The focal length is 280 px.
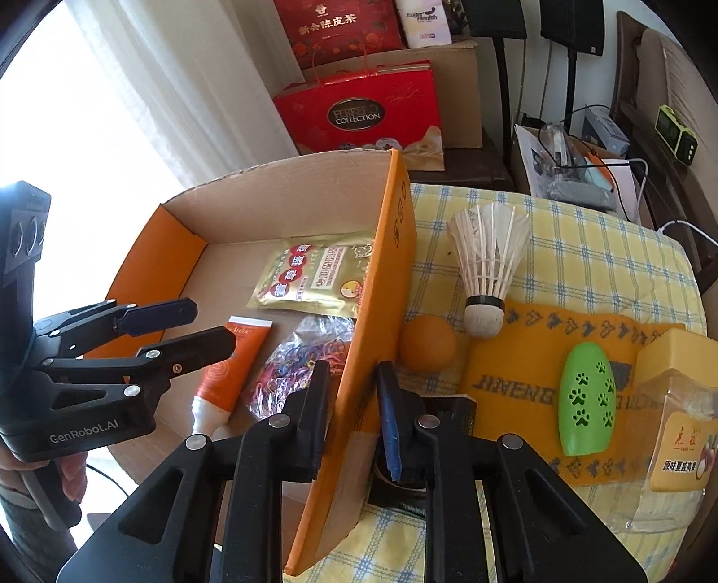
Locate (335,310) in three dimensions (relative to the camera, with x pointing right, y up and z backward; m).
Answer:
(-0.012, -0.010, -0.210)

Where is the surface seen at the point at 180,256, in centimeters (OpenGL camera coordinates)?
(-21.6, 5.2, -29.8)

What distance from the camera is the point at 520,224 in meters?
0.149

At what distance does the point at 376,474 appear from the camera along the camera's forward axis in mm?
136

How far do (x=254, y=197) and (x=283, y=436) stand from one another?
0.223 metres

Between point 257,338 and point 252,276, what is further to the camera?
point 252,276

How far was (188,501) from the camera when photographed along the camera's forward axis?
1.67 inches

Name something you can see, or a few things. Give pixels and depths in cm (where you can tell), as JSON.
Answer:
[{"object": "black packet", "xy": [447, 414]}, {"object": "pouch", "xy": [314, 278], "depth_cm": 22.9}, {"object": "shuttlecock", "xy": [489, 265], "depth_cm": 15.5}, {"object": "white curtain", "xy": [135, 90]}, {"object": "yellow checked cloth", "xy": [584, 251], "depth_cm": 18.1}]

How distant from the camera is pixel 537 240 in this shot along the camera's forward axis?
20.1cm

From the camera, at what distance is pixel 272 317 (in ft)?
0.781

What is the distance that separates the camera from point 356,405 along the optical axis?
0.104 meters

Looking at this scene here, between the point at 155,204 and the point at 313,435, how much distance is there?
40.4 cm

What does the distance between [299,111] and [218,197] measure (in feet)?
1.162

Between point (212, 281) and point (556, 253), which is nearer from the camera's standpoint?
point (556, 253)

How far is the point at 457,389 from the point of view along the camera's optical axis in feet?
0.543

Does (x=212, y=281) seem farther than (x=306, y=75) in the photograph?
No

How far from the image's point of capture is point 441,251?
0.737ft

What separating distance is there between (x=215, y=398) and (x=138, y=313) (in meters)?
0.089
